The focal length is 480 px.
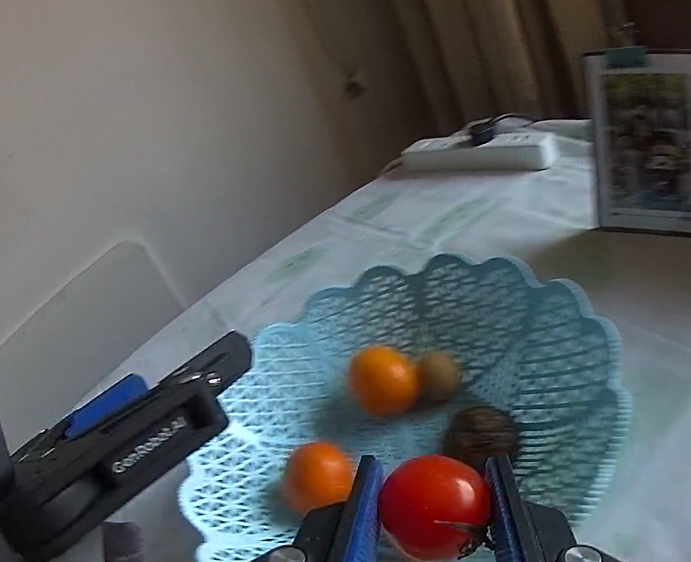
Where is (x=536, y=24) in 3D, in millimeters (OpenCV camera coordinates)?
(288, -437, 658)

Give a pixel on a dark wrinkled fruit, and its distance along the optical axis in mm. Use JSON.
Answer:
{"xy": [482, 434], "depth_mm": 201}

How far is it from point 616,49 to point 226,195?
65.7 cm

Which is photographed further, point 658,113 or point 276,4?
point 276,4

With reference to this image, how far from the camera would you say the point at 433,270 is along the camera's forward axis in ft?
0.93

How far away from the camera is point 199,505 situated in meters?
0.20

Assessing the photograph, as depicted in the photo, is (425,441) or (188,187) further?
(188,187)

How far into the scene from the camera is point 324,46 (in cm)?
80.9

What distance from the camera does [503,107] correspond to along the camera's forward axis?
77.8 centimetres

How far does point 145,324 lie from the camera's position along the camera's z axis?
0.77m

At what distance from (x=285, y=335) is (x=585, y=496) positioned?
8.14 inches

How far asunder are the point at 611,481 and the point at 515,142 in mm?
400

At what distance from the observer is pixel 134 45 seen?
2.143 feet

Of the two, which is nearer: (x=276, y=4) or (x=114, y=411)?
(x=114, y=411)

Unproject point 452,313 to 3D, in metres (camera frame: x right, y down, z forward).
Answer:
(0.063, 0.019, 0.277)

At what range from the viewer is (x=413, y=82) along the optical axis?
2.946 feet

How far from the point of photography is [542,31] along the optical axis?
664mm

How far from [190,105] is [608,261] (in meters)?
0.68

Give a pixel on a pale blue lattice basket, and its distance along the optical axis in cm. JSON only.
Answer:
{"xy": [516, 318], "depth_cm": 24.4}

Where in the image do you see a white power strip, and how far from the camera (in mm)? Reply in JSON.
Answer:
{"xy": [486, 151], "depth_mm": 502}

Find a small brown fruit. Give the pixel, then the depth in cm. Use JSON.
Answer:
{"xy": [439, 376], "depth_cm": 24.9}

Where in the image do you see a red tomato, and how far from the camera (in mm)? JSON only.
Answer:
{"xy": [435, 507], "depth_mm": 98}
